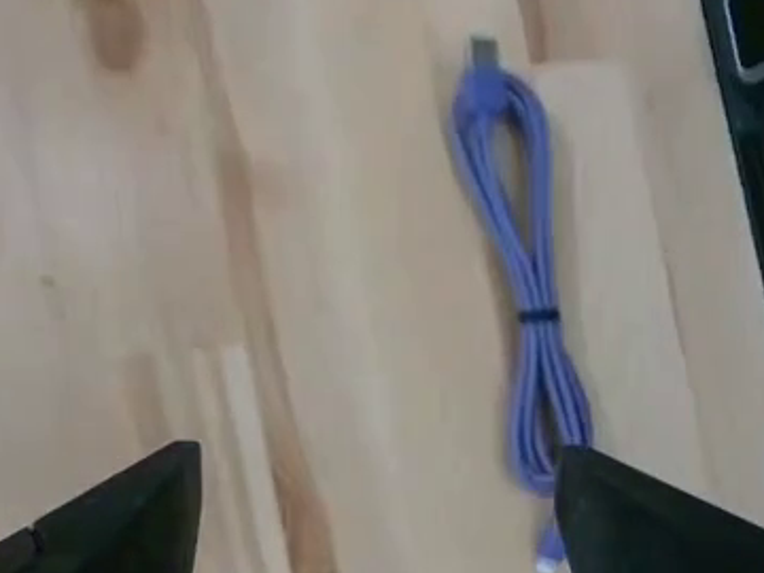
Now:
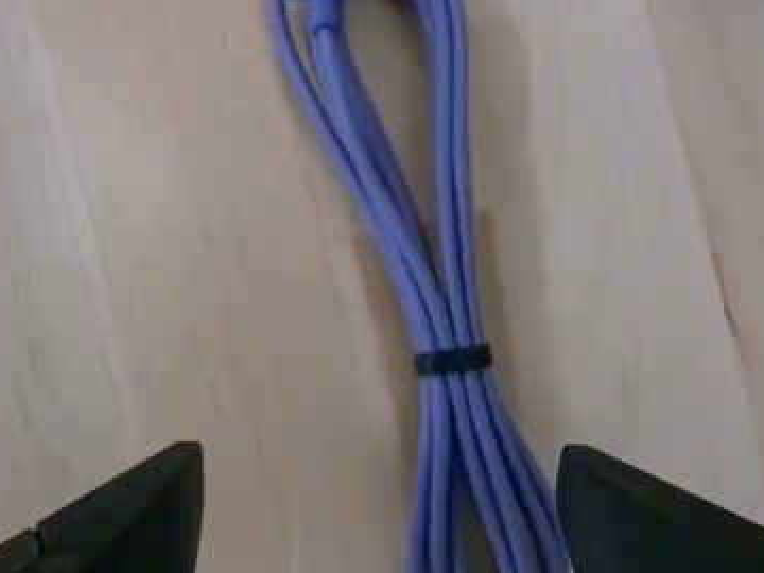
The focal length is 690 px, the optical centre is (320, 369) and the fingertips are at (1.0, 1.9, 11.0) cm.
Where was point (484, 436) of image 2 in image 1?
[556, 362]
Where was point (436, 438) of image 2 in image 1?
[530, 361]
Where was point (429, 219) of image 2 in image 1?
[526, 238]
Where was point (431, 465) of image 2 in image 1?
[527, 377]
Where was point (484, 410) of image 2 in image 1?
[556, 347]
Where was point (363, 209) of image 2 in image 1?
[494, 229]
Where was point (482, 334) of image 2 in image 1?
[555, 302]
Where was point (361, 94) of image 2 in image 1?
[497, 176]
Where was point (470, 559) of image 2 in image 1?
[544, 428]
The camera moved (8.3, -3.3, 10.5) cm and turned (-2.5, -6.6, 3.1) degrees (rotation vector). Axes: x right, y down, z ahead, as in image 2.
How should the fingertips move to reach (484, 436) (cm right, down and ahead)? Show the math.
In image 1: (556, 362)
Lens distortion: small
Without the rotation = (556, 362) rotated by (2.5, 6.6, -3.1) degrees = (648, 315)
Disparity in x = 648 − 484 = 164 px
Pixels from centre = 648 − 320 = 328 px
Depth = (focal length × move right − pixels from centre × move ahead) ÷ disparity = (690 × 8.3 − 328 × 10.5) ÷ 164 = (5727 − 3444) ÷ 164 = 2283 ÷ 164 = 13.9 cm
Right of the camera = (x − centre x) × depth ÷ focal length = (484 − 320) × 13.9 ÷ 690 = 3.3 cm
Down from the camera = (y − centre y) × depth ÷ focal length = (436 − 369) × 13.9 ÷ 690 = 1.3 cm
Offset = (right, down, depth) − fingertips = (3.3, 1.3, 13.9) − (1.0, 1.9, 11.0) = (2.3, -0.6, 2.9) cm
If I closed now, would that point be between the fingertips? no
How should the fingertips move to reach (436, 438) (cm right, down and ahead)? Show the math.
In image 1: (530, 361)
Lens distortion: small
Without the rotation = (530, 361) rotated by (2.5, 6.6, -3.1) degrees = (619, 316)
Disparity in x = 619 − 436 = 183 px
Pixels from centre = 619 − 320 = 299 px
Depth = (focal length × move right − pixels from centre × move ahead) ÷ disparity = (690 × 8.3 − 299 × 10.5) ÷ 183 = (5727 − 3139.5) ÷ 183 = 2587.5 ÷ 183 = 14.1 cm
Right of the camera = (x − centre x) × depth ÷ focal length = (436 − 320) × 14.1 ÷ 690 = 2.4 cm
Down from the camera = (y − centre y) × depth ÷ focal length = (438 − 369) × 14.1 ÷ 690 = 1.4 cm
Offset = (right, down, depth) − fingertips = (2.4, 1.4, 14.1) − (1.0, 1.9, 11.0) = (1.4, -0.5, 3.1) cm
If I closed now, would that point be between the fingertips? no
